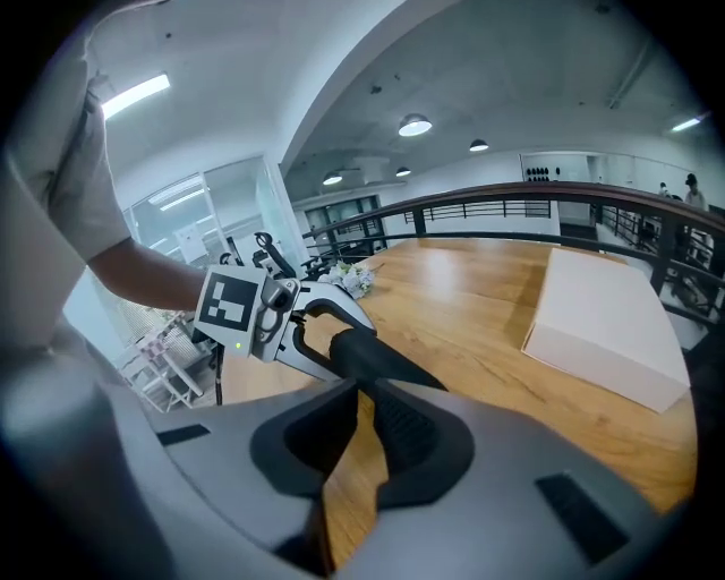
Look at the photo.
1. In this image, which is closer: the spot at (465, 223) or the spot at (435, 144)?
The spot at (435, 144).
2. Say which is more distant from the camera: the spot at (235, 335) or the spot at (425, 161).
The spot at (425, 161).
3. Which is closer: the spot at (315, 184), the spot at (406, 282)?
The spot at (406, 282).
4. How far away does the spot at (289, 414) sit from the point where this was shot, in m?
Around 0.06 metres.
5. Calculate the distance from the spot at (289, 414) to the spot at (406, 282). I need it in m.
Around 0.44 metres.
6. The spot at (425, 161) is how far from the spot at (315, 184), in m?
Around 3.18 metres.
